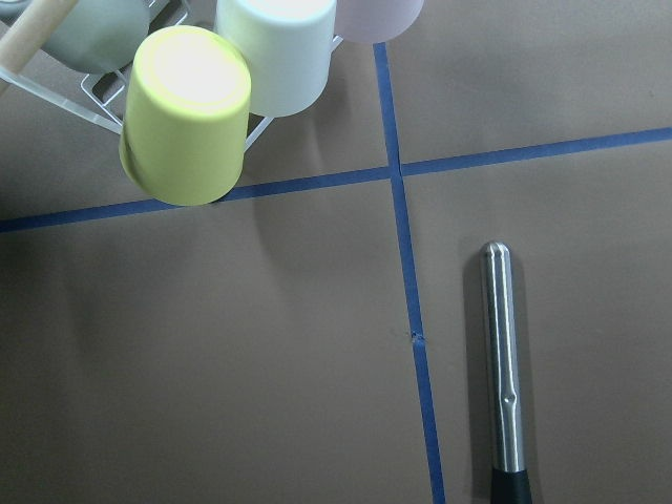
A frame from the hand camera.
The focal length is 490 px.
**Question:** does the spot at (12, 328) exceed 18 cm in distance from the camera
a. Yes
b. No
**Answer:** a.

